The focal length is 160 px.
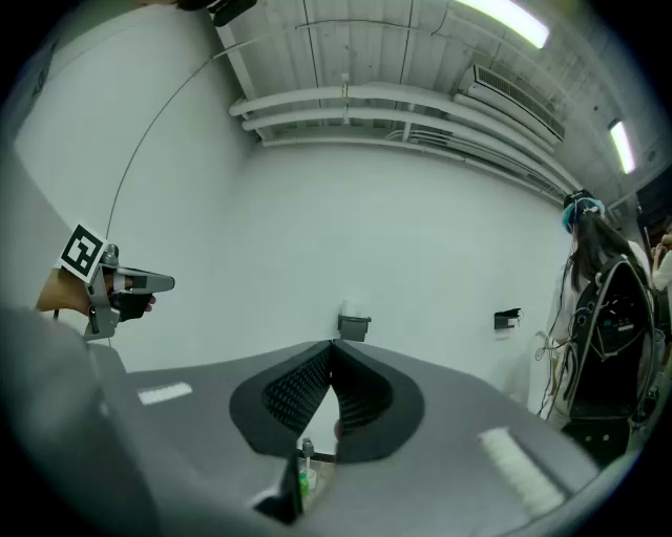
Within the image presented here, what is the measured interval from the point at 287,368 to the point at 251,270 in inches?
48.21

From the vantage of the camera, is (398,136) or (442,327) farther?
(398,136)

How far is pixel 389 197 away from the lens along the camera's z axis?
114.9 centimetres

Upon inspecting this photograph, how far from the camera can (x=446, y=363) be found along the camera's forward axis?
0.856 m

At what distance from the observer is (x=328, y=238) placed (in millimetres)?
1121

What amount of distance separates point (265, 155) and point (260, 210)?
71.6 centimetres

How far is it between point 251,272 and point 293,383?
122.1 cm

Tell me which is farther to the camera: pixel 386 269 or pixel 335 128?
pixel 335 128

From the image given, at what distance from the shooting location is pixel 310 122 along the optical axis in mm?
1285

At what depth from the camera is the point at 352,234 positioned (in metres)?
1.112

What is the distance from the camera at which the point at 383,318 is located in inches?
38.42

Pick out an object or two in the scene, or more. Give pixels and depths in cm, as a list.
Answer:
- holder [356, 327]: 88.6 cm

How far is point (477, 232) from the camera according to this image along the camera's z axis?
1.010 meters

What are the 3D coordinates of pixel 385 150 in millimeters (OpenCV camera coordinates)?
(463, -1082, 1256)

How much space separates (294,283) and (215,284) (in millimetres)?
718

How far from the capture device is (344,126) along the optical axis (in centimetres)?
129.2

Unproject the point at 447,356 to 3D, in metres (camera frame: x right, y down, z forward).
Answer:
(0.761, 0.618, 0.866)
